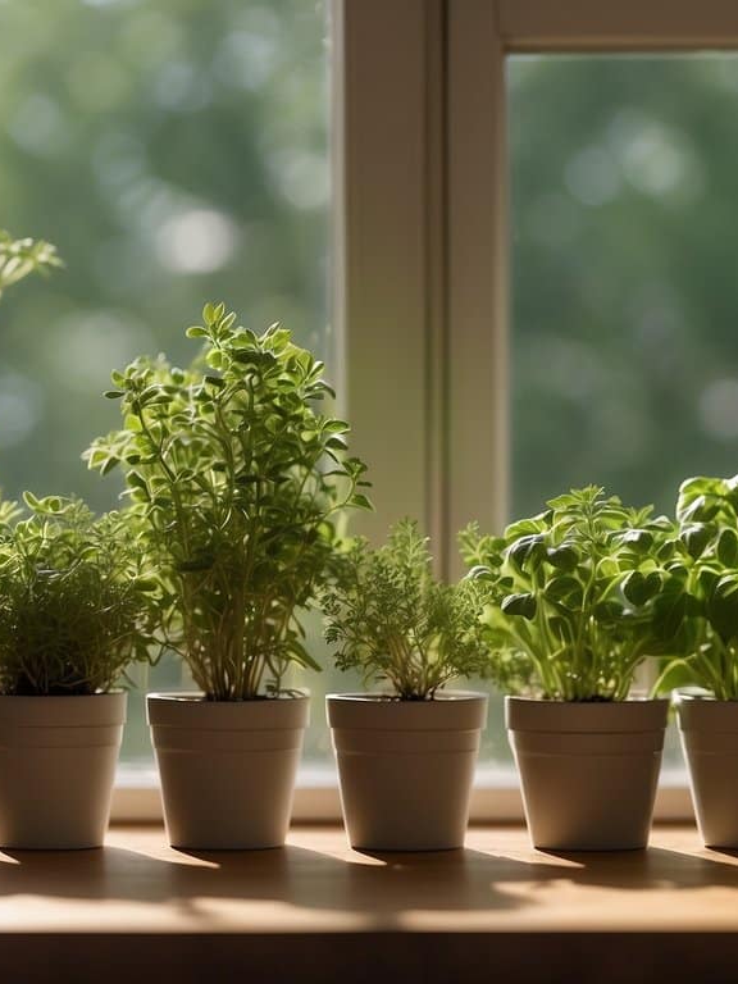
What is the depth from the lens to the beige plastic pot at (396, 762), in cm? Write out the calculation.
Edges: (406, 700), (406, 852)
Actual span across the view ≈ 13.0 cm
Span in the image = 852 - 700 = 152 px
Focal length ≈ 1410 px
Distance = focal length * actual span / span in the image = 1410 * 13.0 / 152 = 120.6 cm
